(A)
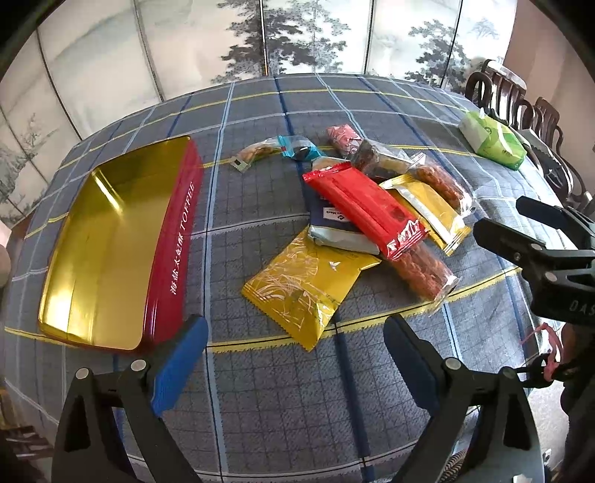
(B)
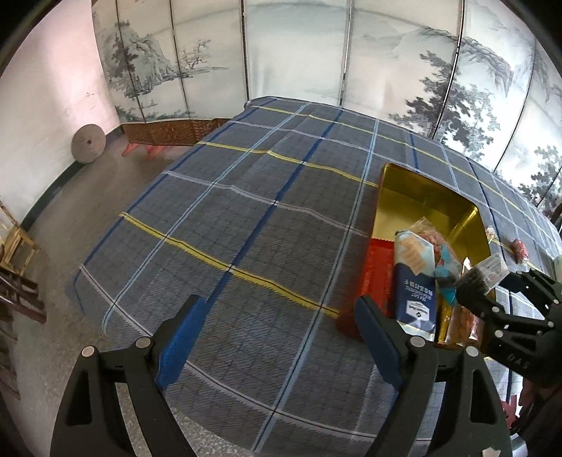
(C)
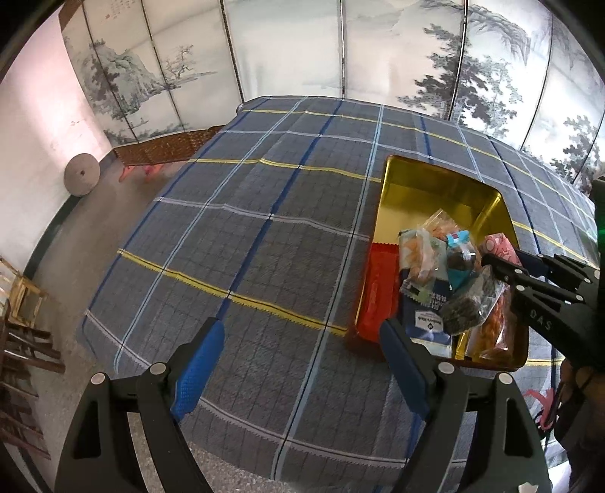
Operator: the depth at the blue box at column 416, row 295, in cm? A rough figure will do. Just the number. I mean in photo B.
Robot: 16
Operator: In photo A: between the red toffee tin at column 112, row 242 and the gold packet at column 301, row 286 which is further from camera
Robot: red toffee tin
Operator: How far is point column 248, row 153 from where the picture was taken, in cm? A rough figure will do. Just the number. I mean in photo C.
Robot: 37
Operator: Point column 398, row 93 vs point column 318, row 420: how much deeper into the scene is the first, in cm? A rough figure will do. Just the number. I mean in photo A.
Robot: 27
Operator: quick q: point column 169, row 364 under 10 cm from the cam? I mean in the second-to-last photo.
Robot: Yes.
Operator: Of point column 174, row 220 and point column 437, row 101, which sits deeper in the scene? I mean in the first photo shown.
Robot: point column 437, row 101
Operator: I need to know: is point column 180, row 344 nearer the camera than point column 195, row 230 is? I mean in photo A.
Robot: Yes.
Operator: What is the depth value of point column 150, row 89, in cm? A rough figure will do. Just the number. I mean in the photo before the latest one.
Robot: 107
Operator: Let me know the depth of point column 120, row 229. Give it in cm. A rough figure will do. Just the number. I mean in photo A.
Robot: 22
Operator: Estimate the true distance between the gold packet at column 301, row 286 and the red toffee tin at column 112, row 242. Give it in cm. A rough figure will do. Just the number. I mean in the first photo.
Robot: 23
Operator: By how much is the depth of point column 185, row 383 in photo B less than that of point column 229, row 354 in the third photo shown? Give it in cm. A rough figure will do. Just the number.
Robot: 5
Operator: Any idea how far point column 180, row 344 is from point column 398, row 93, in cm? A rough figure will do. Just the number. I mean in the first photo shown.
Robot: 59
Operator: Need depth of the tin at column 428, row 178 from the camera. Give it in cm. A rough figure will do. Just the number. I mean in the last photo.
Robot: 27
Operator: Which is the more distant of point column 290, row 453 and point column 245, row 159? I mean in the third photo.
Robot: point column 245, row 159
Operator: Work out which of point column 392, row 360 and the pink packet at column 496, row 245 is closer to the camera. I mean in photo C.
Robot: point column 392, row 360
